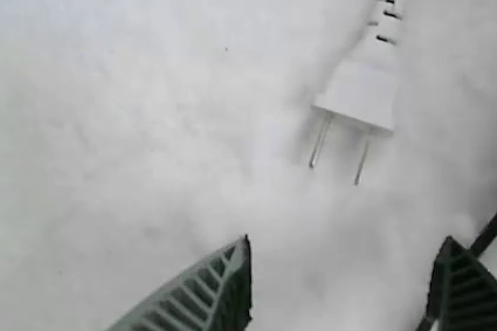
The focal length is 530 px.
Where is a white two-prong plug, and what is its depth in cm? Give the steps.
Pixel: (358, 95)
Endpoints: (328, 82), (397, 88)
Size in the image = sqrt((397 - 328)**2 + (88 - 82)**2) = 69 px
Real size ~ 1.7 cm
Distance from the camera = focal length * real size / size in the image = 530 * 1.7 / 69 = 13.1 cm
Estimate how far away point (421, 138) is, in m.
0.133
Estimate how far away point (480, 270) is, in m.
0.111
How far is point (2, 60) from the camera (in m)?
0.155
